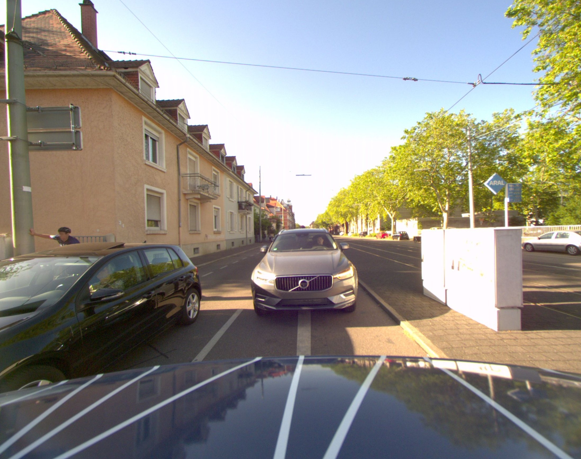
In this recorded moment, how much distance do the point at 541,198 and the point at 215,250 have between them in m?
56.7

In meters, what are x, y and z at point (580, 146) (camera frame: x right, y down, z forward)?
(14.97, -4.29, 11.81)

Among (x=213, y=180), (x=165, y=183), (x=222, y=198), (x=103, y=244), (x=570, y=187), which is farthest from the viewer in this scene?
(x=570, y=187)

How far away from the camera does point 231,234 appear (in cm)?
2426

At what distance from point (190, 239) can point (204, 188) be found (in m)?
3.36

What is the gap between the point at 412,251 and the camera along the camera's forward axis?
16.0 metres

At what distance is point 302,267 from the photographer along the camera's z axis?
431cm

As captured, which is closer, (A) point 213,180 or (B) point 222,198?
(A) point 213,180

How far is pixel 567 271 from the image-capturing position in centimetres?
768

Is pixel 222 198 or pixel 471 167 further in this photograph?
pixel 471 167

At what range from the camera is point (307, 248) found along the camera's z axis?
7.27 meters

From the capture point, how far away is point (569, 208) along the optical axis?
2068 cm

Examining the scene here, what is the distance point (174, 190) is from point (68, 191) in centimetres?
486

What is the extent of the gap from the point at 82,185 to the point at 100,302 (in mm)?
9066

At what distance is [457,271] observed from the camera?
3851mm

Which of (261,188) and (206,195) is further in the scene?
(261,188)

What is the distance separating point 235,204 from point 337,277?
2354cm

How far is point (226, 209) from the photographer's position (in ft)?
75.8

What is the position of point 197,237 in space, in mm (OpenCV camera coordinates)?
(-6267, 561, 16709)

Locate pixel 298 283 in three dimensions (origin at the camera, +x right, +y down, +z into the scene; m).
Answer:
(0.14, 0.85, 3.78)

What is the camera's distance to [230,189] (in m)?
25.0

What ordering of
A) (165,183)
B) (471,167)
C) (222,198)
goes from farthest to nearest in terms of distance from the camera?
(471,167), (222,198), (165,183)

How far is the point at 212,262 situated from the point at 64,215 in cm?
655
